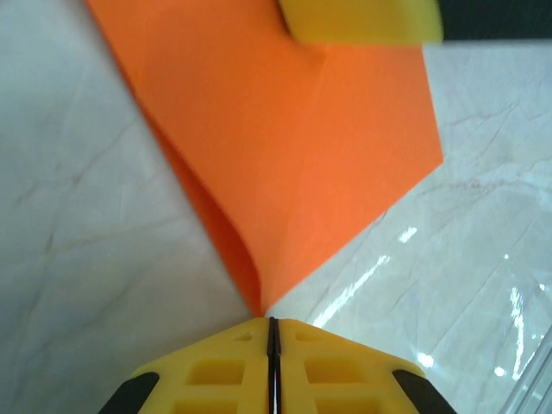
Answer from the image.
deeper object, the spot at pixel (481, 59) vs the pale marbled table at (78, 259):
the spot at pixel (481, 59)
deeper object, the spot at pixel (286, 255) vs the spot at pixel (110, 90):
the spot at pixel (286, 255)
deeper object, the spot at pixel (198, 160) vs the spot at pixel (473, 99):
the spot at pixel (473, 99)
